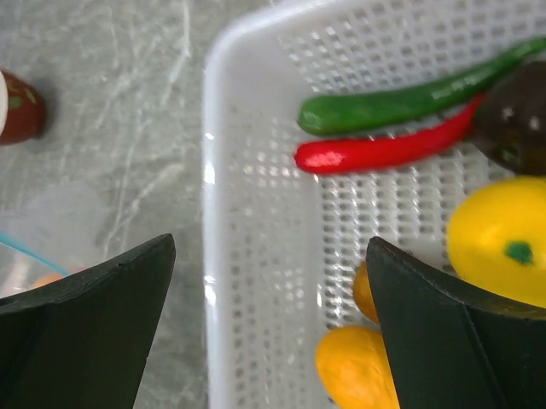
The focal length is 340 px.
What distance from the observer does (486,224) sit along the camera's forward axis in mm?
187

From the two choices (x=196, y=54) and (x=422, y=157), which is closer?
(x=422, y=157)

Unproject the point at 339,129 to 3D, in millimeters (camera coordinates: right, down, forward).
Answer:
(46, -56, 258)

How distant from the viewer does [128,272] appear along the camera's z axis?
4.22 inches

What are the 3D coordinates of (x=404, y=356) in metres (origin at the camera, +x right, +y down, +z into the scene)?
(0.039, 0.048, 0.103)

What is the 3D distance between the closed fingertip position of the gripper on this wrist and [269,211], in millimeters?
109

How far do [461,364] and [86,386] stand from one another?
0.090m

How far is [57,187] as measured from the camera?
49.6 centimetres

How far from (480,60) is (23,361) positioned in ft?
0.885

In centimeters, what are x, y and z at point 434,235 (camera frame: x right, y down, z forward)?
(11.9, 2.5, 25.6)

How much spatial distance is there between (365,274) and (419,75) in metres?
0.150

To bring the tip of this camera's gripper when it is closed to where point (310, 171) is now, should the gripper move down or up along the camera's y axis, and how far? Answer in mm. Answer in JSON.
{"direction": "up", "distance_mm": 44}

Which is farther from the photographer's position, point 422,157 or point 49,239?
point 49,239

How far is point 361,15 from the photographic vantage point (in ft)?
0.647

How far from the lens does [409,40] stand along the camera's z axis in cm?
21.4

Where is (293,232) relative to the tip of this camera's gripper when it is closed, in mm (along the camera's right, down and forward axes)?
(17, 6, 135)

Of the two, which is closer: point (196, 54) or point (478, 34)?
point (478, 34)

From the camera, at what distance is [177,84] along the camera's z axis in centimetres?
38.4

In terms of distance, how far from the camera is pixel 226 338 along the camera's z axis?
228 millimetres

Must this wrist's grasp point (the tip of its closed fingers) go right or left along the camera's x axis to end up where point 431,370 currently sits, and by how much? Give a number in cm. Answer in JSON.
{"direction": "right", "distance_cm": 4.4}

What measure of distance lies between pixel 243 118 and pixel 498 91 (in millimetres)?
161

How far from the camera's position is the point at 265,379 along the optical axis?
253mm

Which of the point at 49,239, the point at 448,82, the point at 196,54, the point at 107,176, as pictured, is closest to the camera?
the point at 448,82

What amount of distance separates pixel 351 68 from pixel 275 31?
0.216 feet

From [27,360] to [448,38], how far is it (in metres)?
0.251

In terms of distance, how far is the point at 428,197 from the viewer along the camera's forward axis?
25.7 centimetres

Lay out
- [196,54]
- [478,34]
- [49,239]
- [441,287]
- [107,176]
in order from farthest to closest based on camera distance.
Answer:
[49,239], [107,176], [196,54], [478,34], [441,287]
